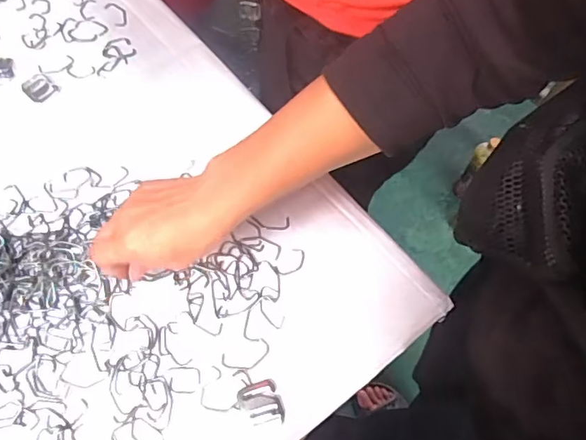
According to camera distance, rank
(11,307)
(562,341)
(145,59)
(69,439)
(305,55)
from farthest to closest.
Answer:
(145,59) > (305,55) > (11,307) > (69,439) > (562,341)

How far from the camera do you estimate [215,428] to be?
373 mm

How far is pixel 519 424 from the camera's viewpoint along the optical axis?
34.7 cm

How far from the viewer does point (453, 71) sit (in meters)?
0.282

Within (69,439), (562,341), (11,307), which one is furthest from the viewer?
(11,307)

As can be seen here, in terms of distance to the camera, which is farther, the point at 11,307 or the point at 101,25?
the point at 101,25

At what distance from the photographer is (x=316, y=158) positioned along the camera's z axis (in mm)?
326

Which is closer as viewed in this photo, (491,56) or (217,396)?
(491,56)

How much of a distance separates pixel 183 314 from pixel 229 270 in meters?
0.055

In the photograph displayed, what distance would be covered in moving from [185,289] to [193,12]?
567 mm

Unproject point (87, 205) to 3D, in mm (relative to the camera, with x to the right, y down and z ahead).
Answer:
(-196, -14, 458)

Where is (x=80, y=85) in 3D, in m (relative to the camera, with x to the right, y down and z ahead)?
(-0.233, -0.148, 0.528)

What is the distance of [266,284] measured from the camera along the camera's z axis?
431 mm

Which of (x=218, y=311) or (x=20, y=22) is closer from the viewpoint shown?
(x=218, y=311)

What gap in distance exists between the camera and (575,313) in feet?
0.994

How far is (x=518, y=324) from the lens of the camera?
0.341 metres

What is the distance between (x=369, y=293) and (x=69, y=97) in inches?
14.62

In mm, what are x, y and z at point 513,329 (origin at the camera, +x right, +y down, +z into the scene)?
(147, 74, 346)

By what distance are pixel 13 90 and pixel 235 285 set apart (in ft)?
1.083

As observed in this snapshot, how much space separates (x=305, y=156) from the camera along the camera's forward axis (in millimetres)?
325

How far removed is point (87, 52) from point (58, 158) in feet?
0.474

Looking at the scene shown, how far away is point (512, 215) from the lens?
1.088 feet

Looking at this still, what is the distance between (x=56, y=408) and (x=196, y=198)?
0.202m
